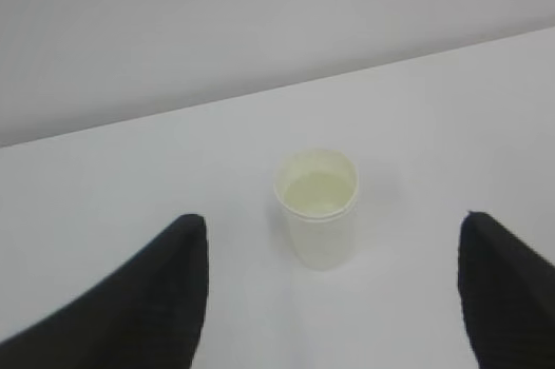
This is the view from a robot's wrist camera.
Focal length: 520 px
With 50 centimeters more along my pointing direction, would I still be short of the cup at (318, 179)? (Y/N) N
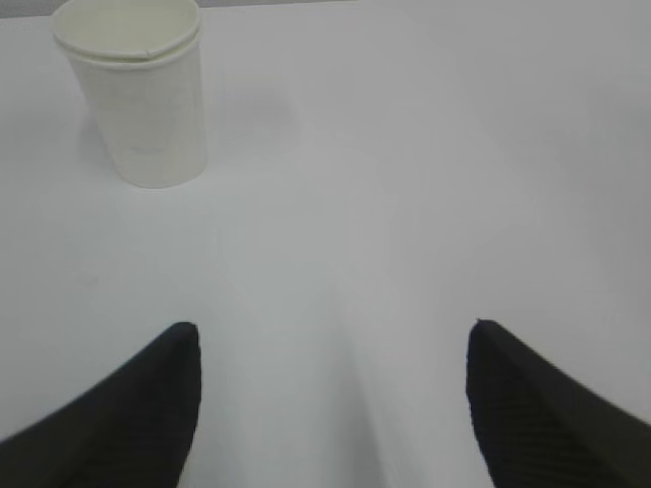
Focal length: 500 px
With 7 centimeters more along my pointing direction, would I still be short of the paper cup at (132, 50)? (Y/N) Y
